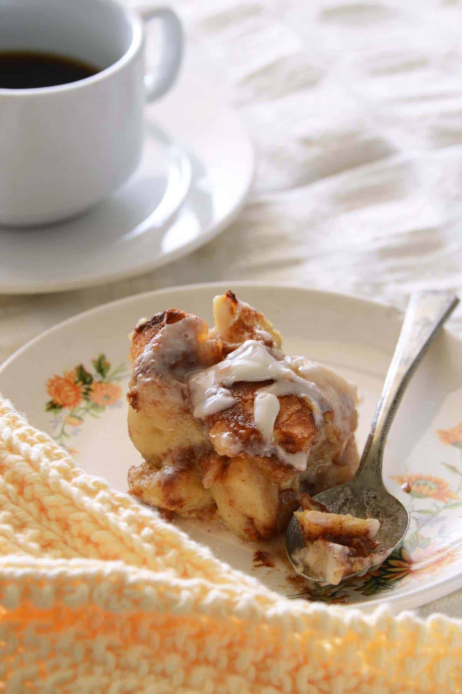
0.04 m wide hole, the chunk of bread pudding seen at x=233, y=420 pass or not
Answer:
nope
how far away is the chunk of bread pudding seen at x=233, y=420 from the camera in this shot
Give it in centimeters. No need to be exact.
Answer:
The chunk of bread pudding seen at x=233, y=420 sits about 40 cm away.
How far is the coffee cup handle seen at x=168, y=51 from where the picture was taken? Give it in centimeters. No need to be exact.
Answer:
Roughly 59 cm from the viewpoint.
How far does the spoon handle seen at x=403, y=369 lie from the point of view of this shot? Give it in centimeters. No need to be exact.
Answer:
Approximately 46 cm.
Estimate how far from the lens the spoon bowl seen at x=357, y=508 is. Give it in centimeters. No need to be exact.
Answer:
Depth: 42 cm.
